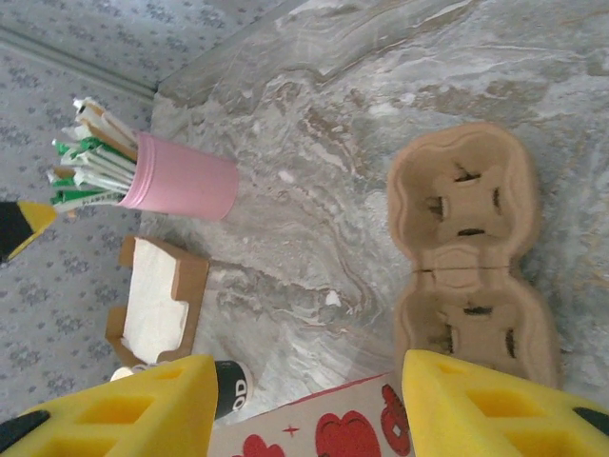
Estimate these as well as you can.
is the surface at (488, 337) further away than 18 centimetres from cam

Yes.

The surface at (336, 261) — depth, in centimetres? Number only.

43.1

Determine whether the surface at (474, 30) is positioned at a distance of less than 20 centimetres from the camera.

No.

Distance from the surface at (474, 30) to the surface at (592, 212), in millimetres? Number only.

202

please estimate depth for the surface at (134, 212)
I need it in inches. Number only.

33.2

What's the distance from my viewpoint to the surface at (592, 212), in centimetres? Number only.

27.6

